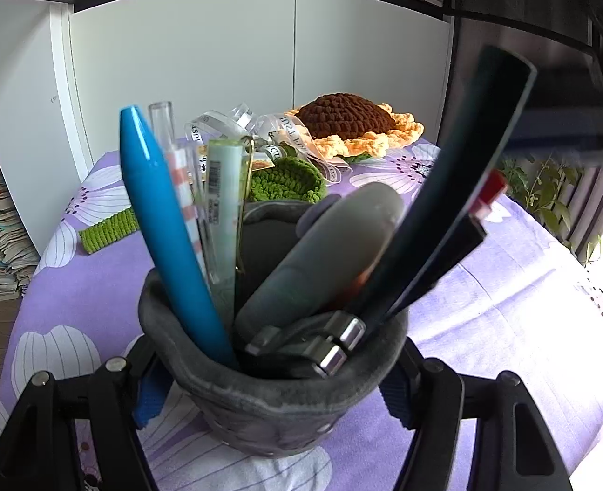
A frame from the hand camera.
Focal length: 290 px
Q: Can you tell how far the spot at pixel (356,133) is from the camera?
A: Roughly 12 inches from the viewpoint.
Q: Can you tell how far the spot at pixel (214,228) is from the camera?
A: Roughly 3 inches from the viewpoint.
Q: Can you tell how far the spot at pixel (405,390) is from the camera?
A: Roughly 3 inches from the viewpoint.
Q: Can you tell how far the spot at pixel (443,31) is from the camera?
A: Roughly 25 inches from the viewpoint.
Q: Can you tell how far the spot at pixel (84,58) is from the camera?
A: Roughly 15 inches from the viewpoint.
